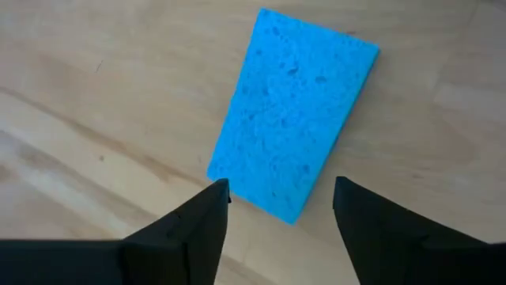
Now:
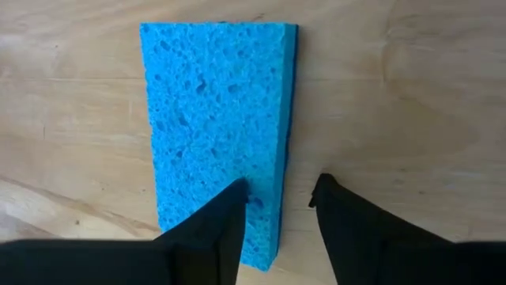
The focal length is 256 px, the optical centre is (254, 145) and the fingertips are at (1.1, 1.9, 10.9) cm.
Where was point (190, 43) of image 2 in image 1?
[298, 36]
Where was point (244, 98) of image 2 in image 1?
[326, 89]
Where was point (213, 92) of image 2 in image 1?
[301, 77]
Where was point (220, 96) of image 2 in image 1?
[306, 81]
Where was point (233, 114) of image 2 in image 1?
[312, 98]
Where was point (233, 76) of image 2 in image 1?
[323, 70]
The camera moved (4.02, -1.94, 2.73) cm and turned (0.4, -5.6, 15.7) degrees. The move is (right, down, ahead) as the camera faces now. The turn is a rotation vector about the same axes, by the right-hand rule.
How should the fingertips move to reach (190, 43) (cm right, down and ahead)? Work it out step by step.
In image 1: (298, 36)
Lens distortion: small
Without the rotation = (298, 36) rotated by (-0.4, 5.6, -15.7) degrees = (292, 25)
Shift in x = 292 - 190 = 102 px
Pixels from centre = 292 - 254 = 38 px
Depth = (focal length * move right - pixels from centre * move ahead) / shift = (256 * 4.02 - 38 * 2.73) / 102 = (1029.12 - 103.74) / 102 = 925.38 / 102 = 9.1 cm
Right of the camera = (x - centre x) * depth / focal length = (190 - 254) * 9.1 / 256 = -2.3 cm
Down from the camera = (y - centre y) * depth / focal length = (43 - 145) * 9.1 / 256 = -3.6 cm
From the fingertips = (right, down, depth) - fingertips = (-2.3, -3.6, 9.1) - (1.1, 1.9, 10.9) = (-3.4, -5.5, -1.8) cm
If I closed now, would that point be between the fingertips? no
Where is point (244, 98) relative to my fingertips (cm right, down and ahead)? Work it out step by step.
In image 1: (326, 89)
Lens distortion: small
Without the rotation = (326, 89) rotated by (-0.4, 5.6, -15.7) degrees = (335, 68)
Shift in x = 335 - 244 = 91 px
Pixels from centre = 335 - 254 = 81 px
Depth = (focal length * move right - pixels from centre * move ahead) / shift = (256 * 4.02 - 81 * 2.73) / 91 = (1029.12 - 221.13) / 91 = 807.99 / 91 = 8.9 cm
Right of the camera = (x - centre x) * depth / focal length = (244 - 254) * 8.9 / 256 = -0.3 cm
Down from the camera = (y - centre y) * depth / focal length = (98 - 145) * 8.9 / 256 = -1.6 cm
From the fingertips = (right, down, depth) - fingertips = (-0.3, -1.6, 8.9) - (1.1, 1.9, 10.9) = (-1.4, -3.5, -2.0) cm
If I closed now, would that point be between the fingertips? no
